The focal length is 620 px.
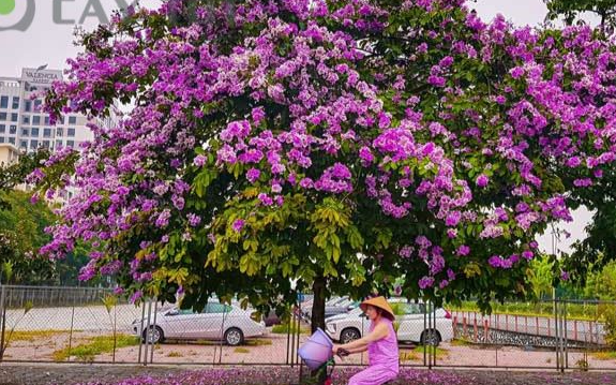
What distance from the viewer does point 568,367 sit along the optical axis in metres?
14.6

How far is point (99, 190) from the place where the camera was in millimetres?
8276

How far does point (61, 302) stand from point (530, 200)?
11548mm

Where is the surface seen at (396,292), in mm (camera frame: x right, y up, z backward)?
(1286, -1439, -8846)

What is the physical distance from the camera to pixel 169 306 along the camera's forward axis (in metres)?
19.5

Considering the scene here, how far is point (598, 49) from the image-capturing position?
9.18m

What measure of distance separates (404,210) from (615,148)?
3.02 m

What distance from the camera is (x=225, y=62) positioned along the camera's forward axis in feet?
27.1

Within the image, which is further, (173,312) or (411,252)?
(173,312)

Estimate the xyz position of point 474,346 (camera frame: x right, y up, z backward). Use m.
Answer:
(5.37, -4.98, -19.67)

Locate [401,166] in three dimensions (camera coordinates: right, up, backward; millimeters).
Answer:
(1148, 317, -7521)

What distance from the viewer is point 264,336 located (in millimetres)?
19528

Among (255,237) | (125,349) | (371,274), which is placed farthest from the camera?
(125,349)

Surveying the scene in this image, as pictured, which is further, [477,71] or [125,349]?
[125,349]

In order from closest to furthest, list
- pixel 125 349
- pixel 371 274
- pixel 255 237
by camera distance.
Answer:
pixel 255 237 → pixel 371 274 → pixel 125 349

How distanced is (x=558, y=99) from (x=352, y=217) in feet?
10.7

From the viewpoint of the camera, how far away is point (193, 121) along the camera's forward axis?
851 cm

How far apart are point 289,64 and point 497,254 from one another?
12.2 ft

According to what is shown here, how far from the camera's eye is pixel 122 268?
9469 millimetres

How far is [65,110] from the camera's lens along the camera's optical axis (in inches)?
383

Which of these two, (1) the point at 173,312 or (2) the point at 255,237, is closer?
(2) the point at 255,237

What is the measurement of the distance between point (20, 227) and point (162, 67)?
8140 millimetres

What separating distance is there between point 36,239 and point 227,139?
30854 mm
